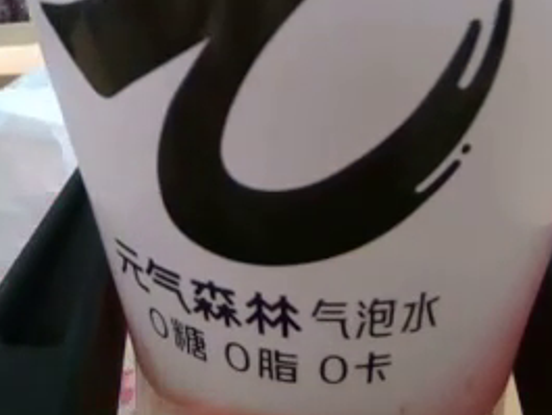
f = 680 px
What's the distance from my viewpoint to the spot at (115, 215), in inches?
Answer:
3.0 in
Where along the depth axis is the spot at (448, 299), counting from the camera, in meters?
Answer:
0.074 m
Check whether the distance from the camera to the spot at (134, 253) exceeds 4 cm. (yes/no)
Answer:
Yes
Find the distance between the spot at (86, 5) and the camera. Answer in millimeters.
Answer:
59 mm
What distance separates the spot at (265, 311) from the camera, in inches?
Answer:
2.9 in
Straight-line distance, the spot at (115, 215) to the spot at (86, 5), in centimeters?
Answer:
2.5 cm
